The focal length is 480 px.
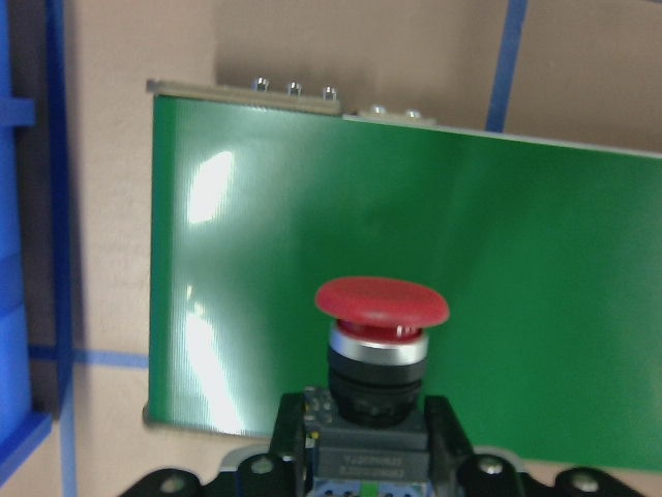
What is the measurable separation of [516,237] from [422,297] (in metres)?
0.093

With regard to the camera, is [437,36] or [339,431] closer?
[339,431]

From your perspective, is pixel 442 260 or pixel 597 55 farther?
pixel 597 55

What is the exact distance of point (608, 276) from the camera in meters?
0.215

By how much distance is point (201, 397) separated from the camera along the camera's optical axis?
228mm

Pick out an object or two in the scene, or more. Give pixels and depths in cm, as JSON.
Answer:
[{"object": "red button", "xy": [381, 301], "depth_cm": 13.3}]

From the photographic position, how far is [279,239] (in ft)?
0.689

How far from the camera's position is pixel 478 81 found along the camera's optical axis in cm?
25.9

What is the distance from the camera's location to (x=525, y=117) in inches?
10.39

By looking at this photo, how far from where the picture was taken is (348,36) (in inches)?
9.99

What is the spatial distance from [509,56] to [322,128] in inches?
4.96

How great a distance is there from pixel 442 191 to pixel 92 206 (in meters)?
0.198

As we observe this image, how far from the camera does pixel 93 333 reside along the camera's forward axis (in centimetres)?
29.6

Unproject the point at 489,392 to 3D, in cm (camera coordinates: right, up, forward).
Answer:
(7.4, -6.8, 22.8)

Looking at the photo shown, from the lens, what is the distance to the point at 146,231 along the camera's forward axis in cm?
28.0

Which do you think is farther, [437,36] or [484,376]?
[437,36]

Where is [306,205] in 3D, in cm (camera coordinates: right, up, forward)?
(-1.2, 1.9, 20.7)
